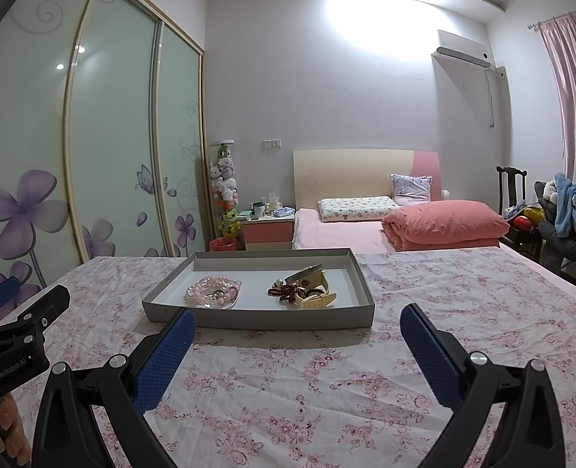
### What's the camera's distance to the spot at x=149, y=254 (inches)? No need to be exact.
around 57 inches

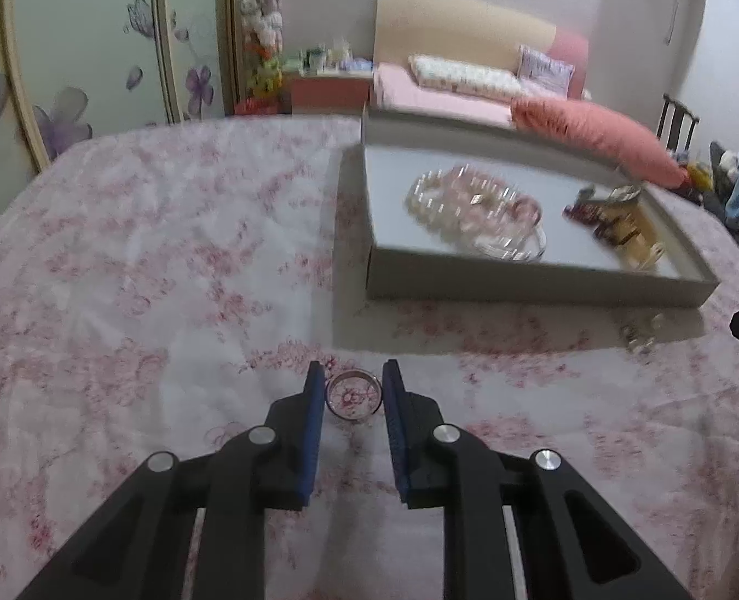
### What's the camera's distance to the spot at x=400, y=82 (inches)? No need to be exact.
around 58 inches

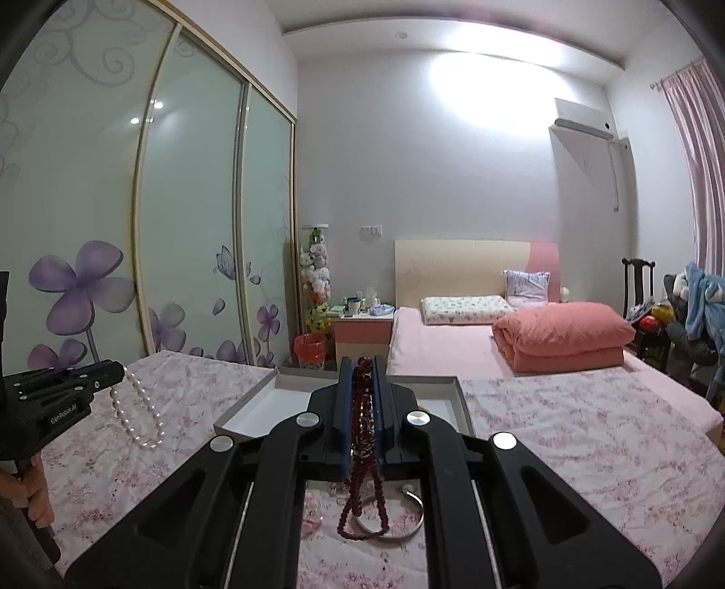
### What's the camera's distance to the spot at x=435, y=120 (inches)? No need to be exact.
around 83 inches

